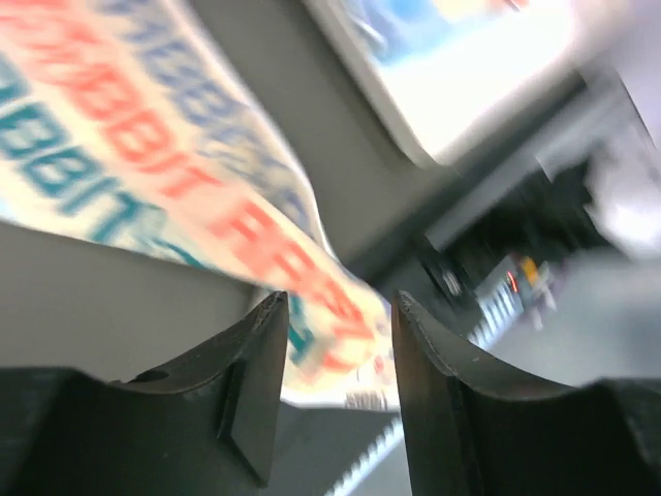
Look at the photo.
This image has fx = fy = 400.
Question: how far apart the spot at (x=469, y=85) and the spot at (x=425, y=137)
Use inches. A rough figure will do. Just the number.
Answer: 3

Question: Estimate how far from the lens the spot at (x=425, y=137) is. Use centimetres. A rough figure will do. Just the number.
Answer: 38

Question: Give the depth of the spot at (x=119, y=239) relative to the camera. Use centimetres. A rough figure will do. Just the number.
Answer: 31

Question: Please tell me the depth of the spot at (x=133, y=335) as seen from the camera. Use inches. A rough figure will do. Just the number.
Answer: 12

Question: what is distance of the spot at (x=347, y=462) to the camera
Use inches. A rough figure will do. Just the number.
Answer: 15

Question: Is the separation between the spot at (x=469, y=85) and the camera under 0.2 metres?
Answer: no

